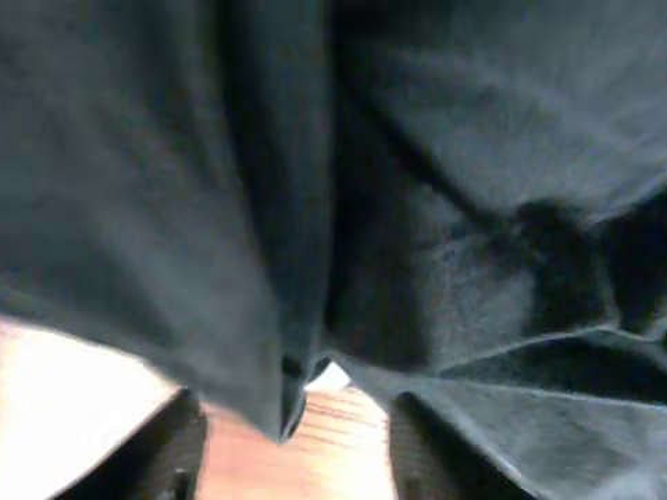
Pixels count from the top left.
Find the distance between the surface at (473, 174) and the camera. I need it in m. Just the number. 0.090
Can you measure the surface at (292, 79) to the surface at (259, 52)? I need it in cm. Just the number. 0.8
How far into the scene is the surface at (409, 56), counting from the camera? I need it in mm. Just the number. 80
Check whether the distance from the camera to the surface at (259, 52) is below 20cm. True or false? true
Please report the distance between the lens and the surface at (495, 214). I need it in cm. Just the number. 9.4
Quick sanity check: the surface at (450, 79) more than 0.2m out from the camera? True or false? false
